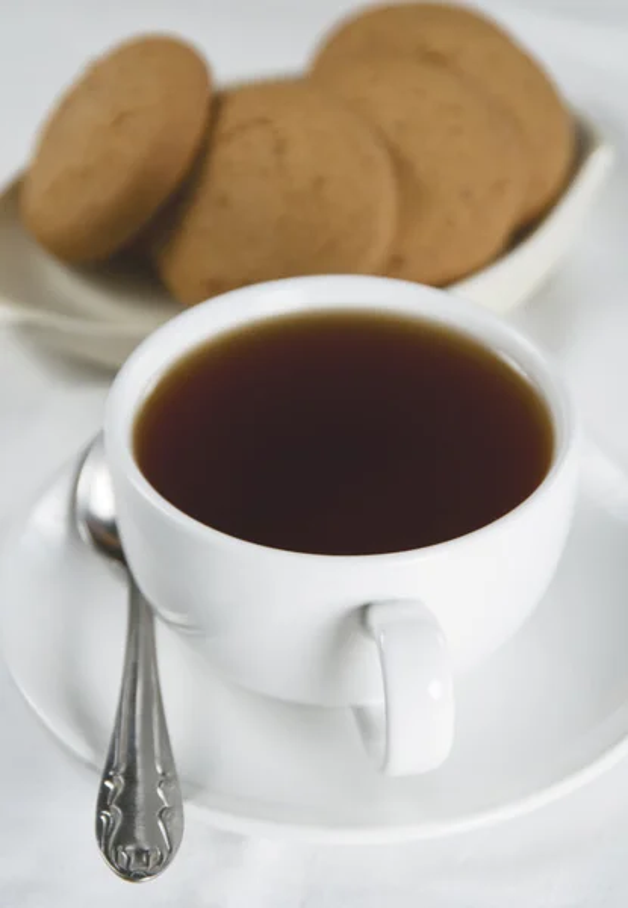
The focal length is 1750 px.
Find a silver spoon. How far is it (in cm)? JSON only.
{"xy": [138, 713], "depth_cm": 34.3}
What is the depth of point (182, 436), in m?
0.37
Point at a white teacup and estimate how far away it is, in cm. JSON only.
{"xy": [345, 600], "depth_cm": 32.5}
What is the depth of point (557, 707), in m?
0.35
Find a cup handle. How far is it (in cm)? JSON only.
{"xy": [409, 690], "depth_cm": 31.3}
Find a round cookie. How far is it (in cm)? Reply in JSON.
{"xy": [279, 195], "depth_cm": 46.0}
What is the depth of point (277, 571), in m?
0.32
